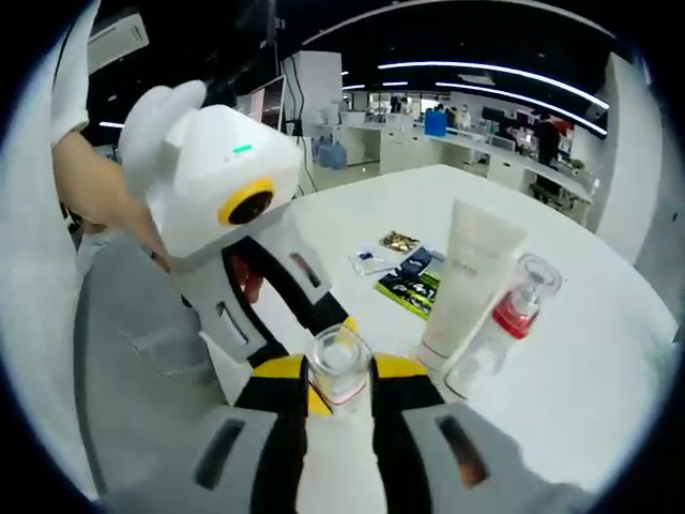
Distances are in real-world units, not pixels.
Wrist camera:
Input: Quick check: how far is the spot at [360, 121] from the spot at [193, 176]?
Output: Around 3.934 m.
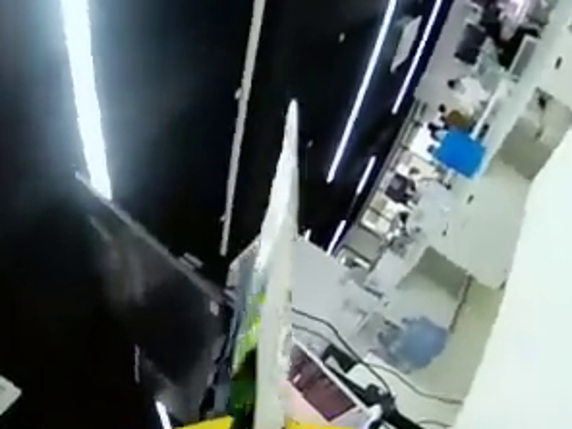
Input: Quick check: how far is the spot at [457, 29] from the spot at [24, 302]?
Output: Around 5.955 m.
